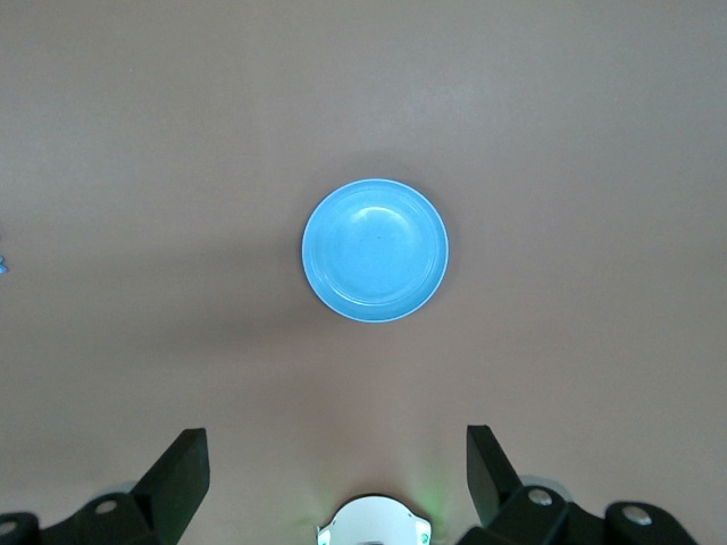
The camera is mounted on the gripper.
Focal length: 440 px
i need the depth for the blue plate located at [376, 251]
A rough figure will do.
around 61 centimeters
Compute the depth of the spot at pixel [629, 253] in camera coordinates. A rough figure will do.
around 62 centimeters
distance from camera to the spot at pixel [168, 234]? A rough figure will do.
around 61 centimeters
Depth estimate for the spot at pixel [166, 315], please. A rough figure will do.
around 64 centimeters
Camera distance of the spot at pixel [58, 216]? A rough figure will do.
around 60 centimeters
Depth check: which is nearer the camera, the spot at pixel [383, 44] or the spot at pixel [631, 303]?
the spot at pixel [383, 44]
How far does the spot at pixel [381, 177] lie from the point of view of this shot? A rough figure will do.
around 59 centimeters
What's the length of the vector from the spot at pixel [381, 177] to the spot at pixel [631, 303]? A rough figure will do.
around 41 centimeters
